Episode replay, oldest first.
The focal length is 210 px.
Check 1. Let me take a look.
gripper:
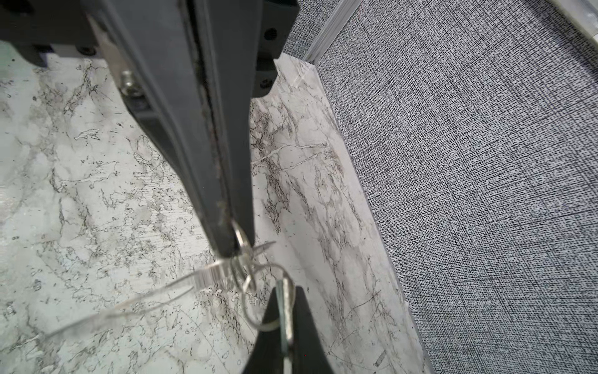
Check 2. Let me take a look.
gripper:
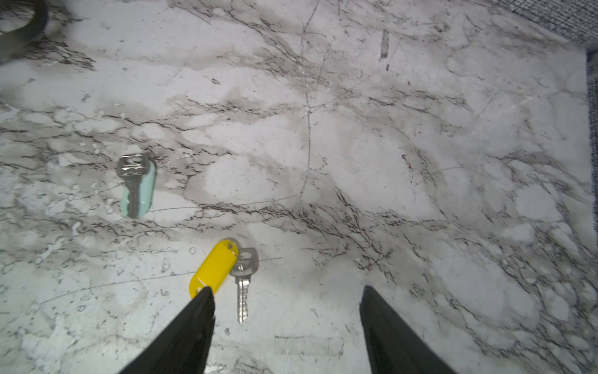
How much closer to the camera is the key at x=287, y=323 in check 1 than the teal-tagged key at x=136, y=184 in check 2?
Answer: 10.8 cm
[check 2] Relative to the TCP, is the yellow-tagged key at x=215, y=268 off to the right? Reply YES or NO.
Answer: NO
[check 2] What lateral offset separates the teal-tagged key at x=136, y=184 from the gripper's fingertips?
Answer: 13.0 cm left
